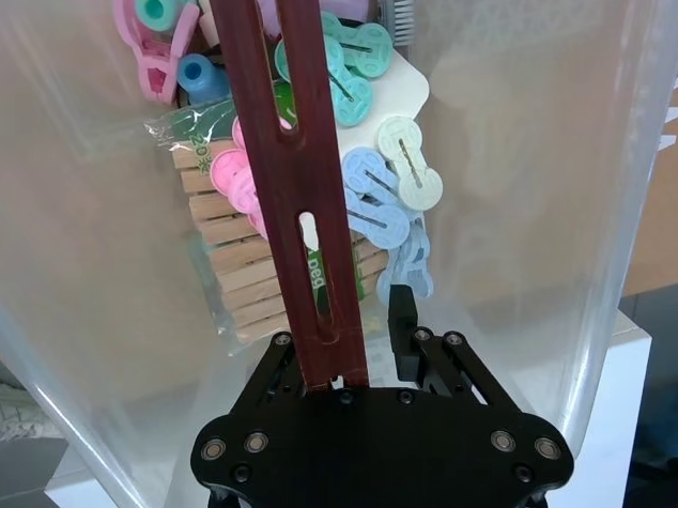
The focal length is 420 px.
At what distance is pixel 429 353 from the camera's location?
0.148 meters

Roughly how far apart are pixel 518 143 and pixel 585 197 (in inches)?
2.85

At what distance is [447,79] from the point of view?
24.0 centimetres

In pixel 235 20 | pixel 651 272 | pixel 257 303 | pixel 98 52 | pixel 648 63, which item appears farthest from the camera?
pixel 651 272

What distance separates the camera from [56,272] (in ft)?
0.896

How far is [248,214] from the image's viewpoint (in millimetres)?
221

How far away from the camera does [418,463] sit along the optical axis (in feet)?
0.338

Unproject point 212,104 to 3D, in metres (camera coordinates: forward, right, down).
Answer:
(0.210, -0.064, -0.075)

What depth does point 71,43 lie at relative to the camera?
0.646 ft

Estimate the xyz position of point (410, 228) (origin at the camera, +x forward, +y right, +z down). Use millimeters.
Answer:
(254, 43, -15)

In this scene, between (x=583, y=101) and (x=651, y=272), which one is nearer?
(x=583, y=101)

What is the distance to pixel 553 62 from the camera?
0.245m

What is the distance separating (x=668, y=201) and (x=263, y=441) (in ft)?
1.115

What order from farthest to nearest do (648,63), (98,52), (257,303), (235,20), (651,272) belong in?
1. (651,272)
2. (257,303)
3. (98,52)
4. (648,63)
5. (235,20)

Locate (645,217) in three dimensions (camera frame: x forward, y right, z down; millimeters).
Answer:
(312, 229, -27)

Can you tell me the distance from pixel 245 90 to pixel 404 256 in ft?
0.615

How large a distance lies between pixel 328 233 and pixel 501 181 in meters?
0.211

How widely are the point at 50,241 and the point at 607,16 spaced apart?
1.179ft

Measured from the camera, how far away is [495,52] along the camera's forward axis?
238 millimetres

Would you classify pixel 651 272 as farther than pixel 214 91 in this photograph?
Yes

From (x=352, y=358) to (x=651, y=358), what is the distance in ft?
4.307

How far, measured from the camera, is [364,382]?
0.130 m

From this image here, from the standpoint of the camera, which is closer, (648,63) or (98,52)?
(648,63)
